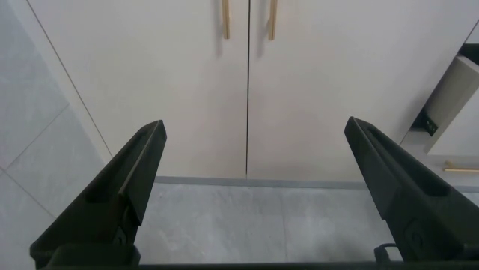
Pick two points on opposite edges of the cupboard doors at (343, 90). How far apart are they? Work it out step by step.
Actual span ≈ 40.4 cm
Edges: (249, 90), (432, 90)
Apparent span = 432 - 249 = 183 px
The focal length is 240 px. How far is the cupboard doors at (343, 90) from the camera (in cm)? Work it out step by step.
Distance from the camera = focal length × actual span / apparent span = 240 × 40.4 / 183 = 53.0 cm
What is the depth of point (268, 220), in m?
0.782
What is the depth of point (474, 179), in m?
0.761
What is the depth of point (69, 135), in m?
0.602
